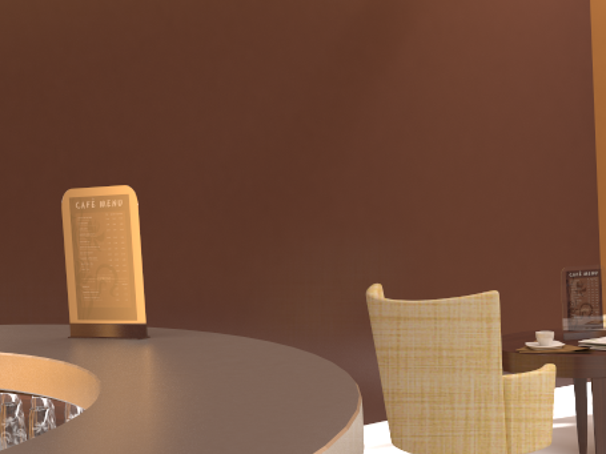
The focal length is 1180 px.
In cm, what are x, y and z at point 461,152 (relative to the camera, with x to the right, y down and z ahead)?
(91, -43, 701)

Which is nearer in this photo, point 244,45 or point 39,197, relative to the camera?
point 39,197

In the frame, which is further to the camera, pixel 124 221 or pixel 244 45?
pixel 244 45

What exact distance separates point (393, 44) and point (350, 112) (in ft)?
1.62

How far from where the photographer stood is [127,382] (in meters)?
2.45

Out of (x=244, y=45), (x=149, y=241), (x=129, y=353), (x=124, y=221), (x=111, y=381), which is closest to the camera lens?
(x=111, y=381)

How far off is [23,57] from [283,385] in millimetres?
3193

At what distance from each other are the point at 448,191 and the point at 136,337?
159 inches

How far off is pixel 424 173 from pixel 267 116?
1.14 meters

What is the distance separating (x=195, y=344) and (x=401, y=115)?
3.96m

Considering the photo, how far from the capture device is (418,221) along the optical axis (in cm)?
683

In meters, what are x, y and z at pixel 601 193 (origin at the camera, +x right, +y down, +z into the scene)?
(1.83, -0.20, 7.58)

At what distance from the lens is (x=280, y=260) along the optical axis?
6.23 meters

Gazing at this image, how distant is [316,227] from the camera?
6387mm

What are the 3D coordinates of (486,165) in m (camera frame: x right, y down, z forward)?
(1.07, -0.36, 7.12)

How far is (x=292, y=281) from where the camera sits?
628 cm

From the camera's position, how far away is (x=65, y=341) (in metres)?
3.16

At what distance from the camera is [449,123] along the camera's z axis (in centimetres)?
696

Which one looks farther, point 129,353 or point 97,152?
point 97,152

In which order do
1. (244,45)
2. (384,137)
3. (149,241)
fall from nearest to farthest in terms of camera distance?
1. (149,241)
2. (244,45)
3. (384,137)

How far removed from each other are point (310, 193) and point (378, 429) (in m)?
1.45

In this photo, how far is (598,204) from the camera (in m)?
7.60

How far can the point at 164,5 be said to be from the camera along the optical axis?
573 centimetres
